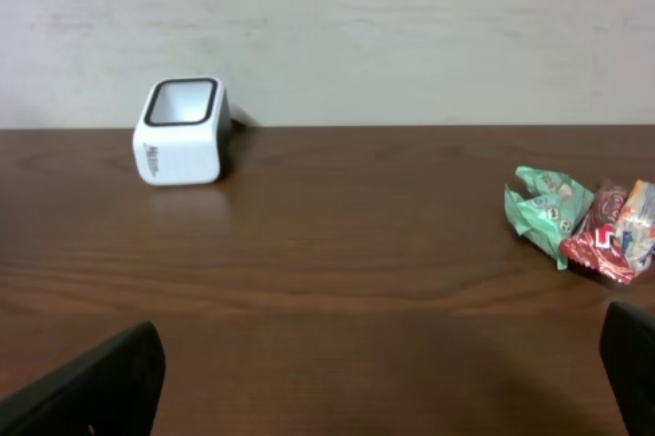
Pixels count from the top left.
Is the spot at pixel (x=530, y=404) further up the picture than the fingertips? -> No.
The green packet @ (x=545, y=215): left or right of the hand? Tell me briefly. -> The green packet @ (x=545, y=215) lies to the gripper's right.
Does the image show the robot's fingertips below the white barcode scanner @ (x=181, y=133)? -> Yes.
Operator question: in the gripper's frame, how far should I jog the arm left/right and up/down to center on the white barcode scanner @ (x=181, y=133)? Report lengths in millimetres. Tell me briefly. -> The gripper should go 198 millimetres left and 59 millimetres down.
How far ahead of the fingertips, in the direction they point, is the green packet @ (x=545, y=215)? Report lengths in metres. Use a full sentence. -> Along the gripper's pointing direction, the green packet @ (x=545, y=215) lies ahead of the fingertips by 0.246 metres.
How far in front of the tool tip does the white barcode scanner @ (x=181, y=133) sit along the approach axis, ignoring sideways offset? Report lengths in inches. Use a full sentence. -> To be level with the white barcode scanner @ (x=181, y=133), the gripper must still advance 14.2 inches.
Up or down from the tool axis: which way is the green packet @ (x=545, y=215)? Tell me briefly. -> Move down.
